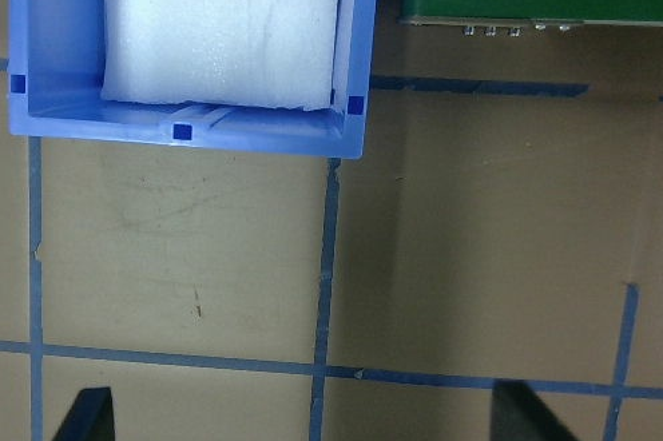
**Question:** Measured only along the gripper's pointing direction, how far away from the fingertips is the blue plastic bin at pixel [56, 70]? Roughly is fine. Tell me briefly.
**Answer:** I'd say 24 centimeters.

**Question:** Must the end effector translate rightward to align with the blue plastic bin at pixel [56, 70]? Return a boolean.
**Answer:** false

